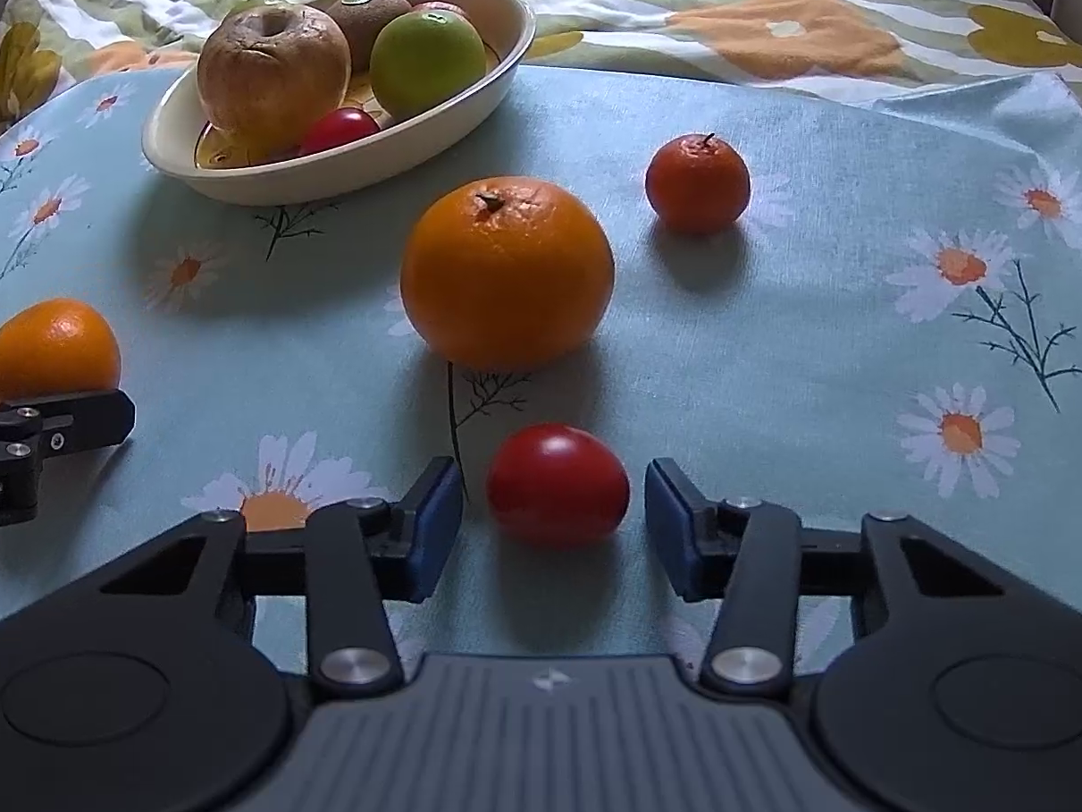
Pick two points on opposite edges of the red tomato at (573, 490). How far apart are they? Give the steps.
True span: about 3.0 cm
Edge pixels: (490, 470), (628, 504)
Apparent span = sqrt((628 - 490)^2 + (504 - 470)^2) = 142 px
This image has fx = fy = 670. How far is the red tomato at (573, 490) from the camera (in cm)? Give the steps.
Depth = focal length * true span / apparent span = 670 * 3.0 / 142 = 14.2 cm
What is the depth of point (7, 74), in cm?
87.8
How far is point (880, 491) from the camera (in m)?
0.159
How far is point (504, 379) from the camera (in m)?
0.200
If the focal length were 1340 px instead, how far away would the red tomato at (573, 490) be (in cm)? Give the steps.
Depth = focal length * true span / apparent span = 1340 * 3.0 / 142 = 28.3 cm
